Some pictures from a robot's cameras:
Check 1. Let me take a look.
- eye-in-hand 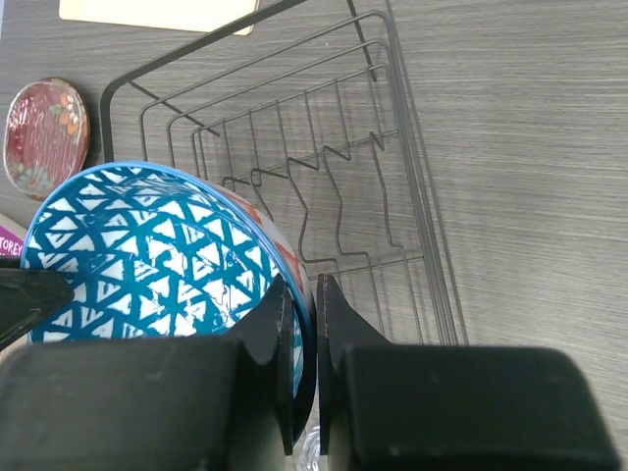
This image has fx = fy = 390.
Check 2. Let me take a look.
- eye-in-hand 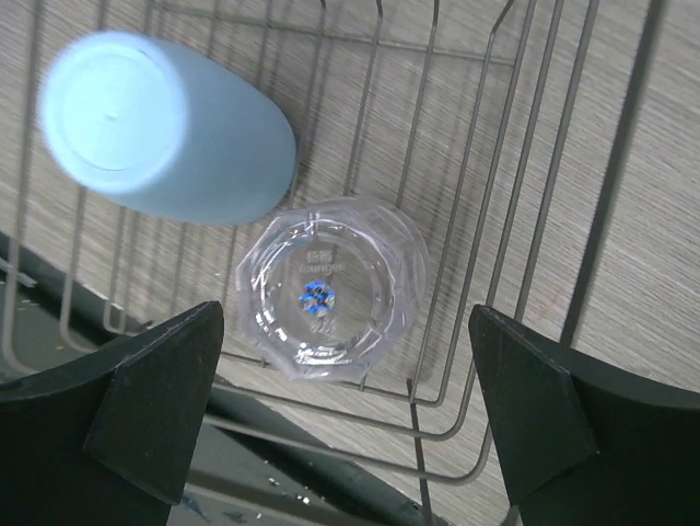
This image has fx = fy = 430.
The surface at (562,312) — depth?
~25.2 cm
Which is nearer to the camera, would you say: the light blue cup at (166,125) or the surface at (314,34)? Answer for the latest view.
the light blue cup at (166,125)
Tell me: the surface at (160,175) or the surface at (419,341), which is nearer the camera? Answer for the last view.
the surface at (160,175)
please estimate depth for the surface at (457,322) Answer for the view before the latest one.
~32.1 cm
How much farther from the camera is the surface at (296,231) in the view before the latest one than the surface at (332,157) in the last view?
11.9 cm
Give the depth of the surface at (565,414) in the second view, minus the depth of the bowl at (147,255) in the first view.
-8.2 cm
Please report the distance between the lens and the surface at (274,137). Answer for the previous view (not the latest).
~38.7 cm
